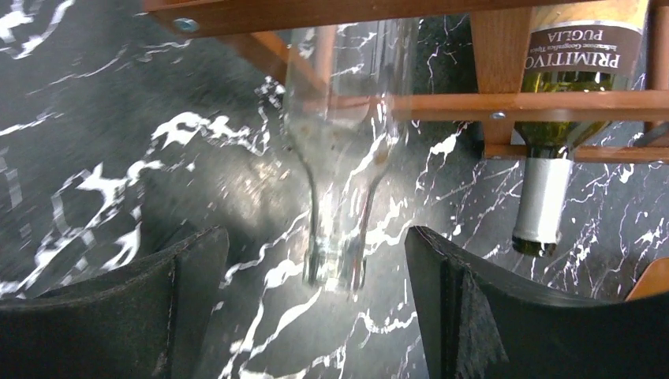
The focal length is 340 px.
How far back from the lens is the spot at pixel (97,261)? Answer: Somewhere near 181 mm.
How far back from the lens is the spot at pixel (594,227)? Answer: Somewhere near 345 mm.
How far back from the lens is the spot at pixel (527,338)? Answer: Somewhere near 61 mm.
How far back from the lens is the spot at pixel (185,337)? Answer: Somewhere near 106 mm.
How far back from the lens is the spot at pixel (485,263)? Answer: Somewhere near 98 mm.
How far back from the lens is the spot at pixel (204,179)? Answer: Somewhere near 203 mm.
